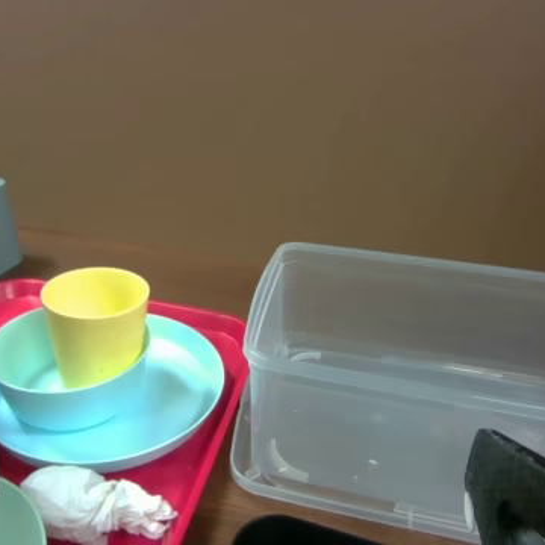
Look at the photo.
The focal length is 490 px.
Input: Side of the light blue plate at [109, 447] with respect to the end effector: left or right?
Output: left
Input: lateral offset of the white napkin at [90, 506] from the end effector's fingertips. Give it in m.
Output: 0.077 to the left
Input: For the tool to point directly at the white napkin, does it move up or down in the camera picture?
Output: down
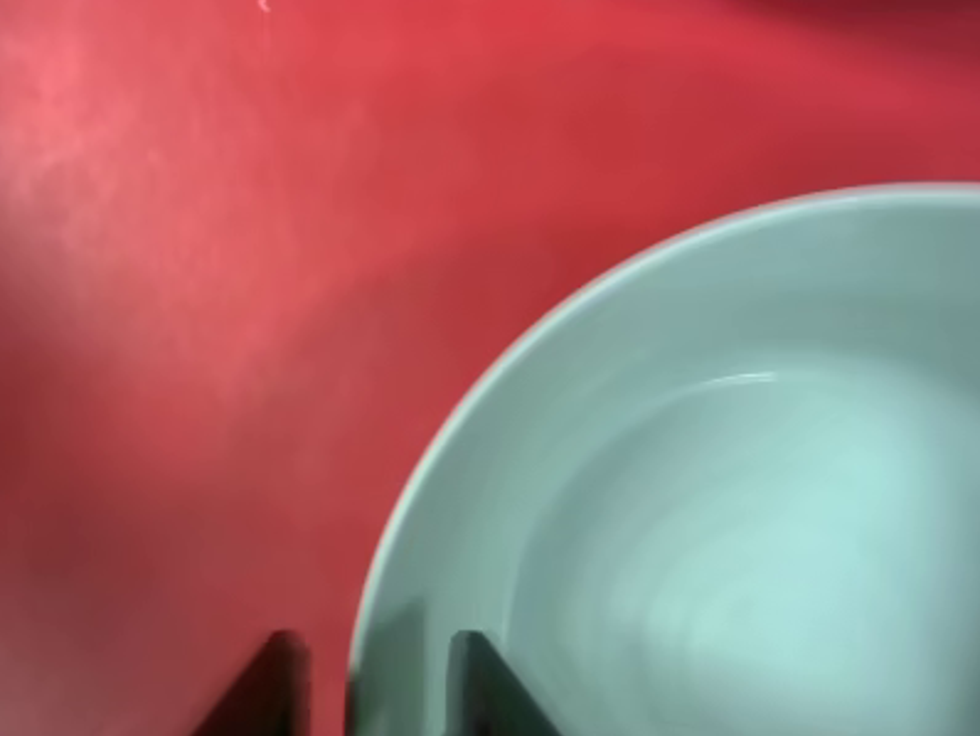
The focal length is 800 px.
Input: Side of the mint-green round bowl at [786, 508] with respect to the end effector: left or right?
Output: right
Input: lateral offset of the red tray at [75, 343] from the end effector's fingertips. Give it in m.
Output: 0.058 to the left
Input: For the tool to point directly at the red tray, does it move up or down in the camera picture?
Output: up
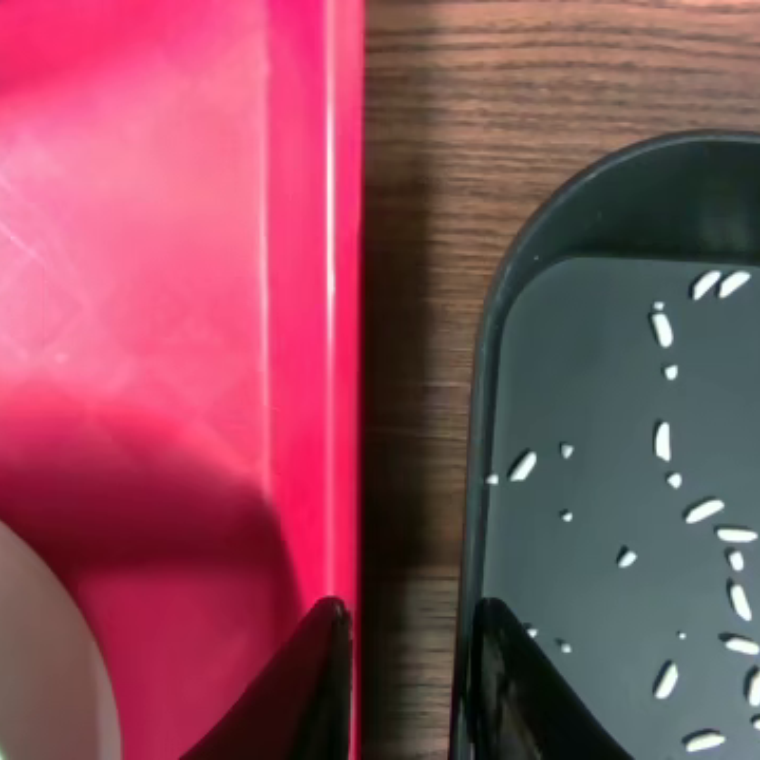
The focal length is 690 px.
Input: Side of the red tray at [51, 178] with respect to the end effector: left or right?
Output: left
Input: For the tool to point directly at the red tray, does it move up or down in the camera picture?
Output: up
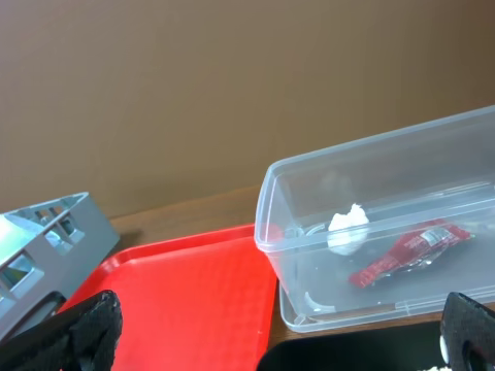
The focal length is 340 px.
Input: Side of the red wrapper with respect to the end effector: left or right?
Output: right
